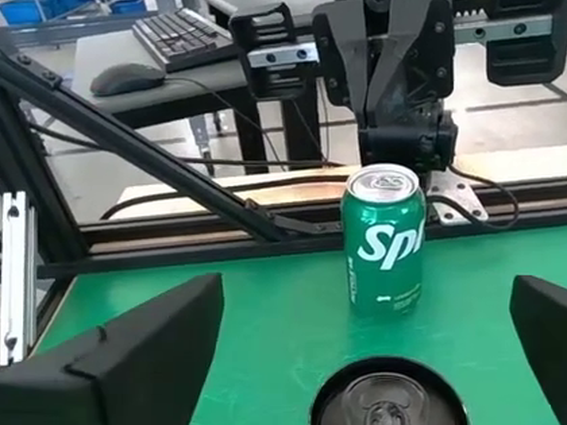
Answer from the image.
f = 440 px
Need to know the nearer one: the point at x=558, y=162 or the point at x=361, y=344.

The point at x=361, y=344

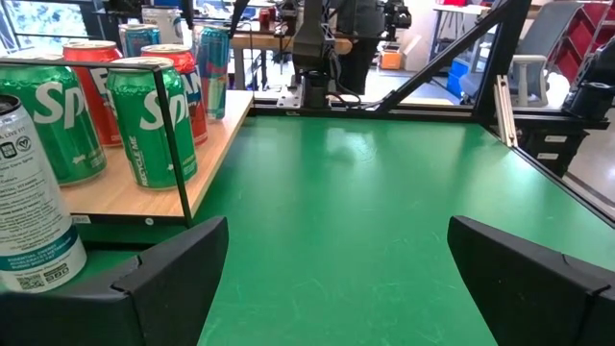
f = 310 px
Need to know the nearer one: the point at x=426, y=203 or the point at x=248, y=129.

The point at x=426, y=203

